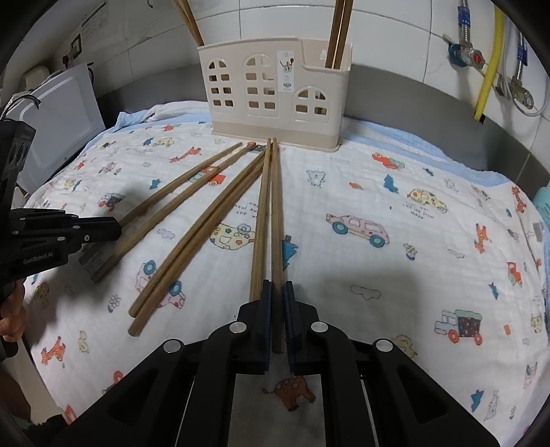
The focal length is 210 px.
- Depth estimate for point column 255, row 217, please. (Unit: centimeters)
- 17.4 centimeters
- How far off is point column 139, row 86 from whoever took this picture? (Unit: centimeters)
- 34.4 centimeters
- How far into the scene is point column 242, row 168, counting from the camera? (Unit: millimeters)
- 224 millimeters
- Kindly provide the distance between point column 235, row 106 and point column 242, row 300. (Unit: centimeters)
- 24.2 centimeters
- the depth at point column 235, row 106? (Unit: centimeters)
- 24.2 centimeters
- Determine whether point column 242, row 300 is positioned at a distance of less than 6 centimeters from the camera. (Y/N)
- N
